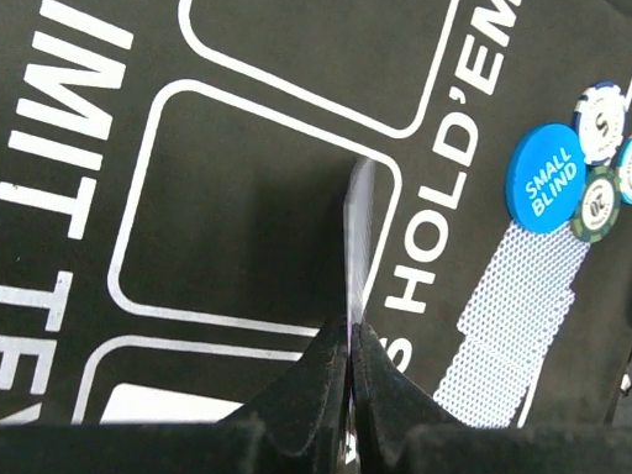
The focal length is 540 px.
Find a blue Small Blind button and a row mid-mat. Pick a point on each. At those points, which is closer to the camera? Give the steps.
Blue Small Blind button: at (544, 178), depth ≈ 24.1 cm
Row mid-mat: at (226, 212), depth ≈ 16.9 cm
Compare the depths: 16.9 < 24.1
Closer to the camera: row mid-mat
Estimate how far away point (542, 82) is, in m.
0.233
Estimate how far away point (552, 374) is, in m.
0.292
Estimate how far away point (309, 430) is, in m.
0.074
